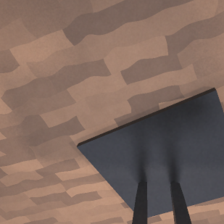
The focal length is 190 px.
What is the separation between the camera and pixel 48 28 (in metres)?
0.098

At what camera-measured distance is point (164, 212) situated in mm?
158

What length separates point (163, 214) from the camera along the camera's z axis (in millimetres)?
166

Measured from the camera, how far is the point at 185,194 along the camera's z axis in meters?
0.143
